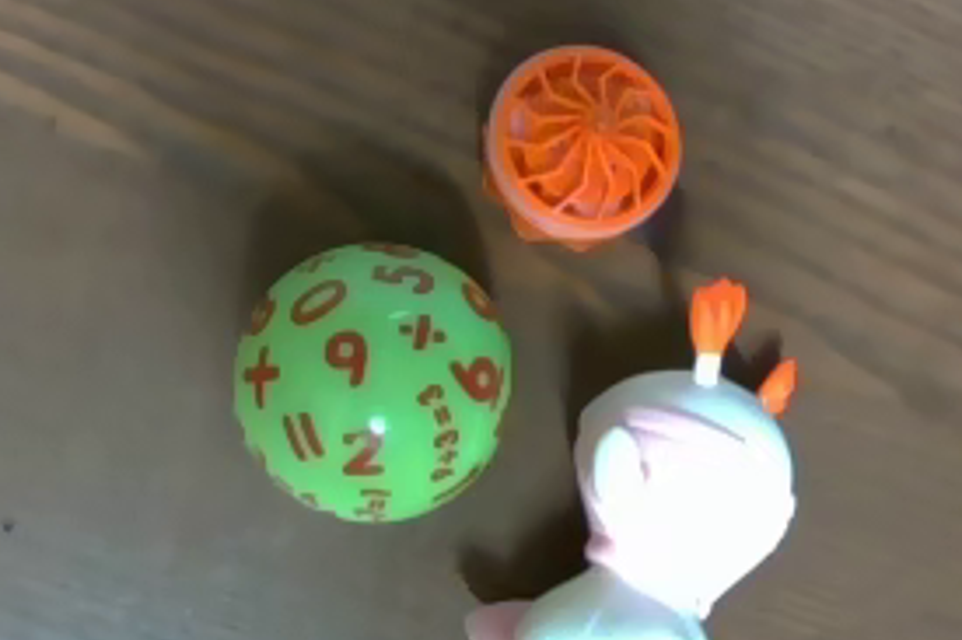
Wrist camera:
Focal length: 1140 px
Query: Sweeping the gripper from the image's left edge toward its right edge, which object does it meet first, the green ball-like toy at <372, 351> or the small orange round toy at <582, 127>?
Result: The green ball-like toy
Query: Taking horizontal pixel position as a number rising toward the right, does the green ball-like toy at <372, 351> score higher than the small orange round toy at <582, 127>?
Result: No
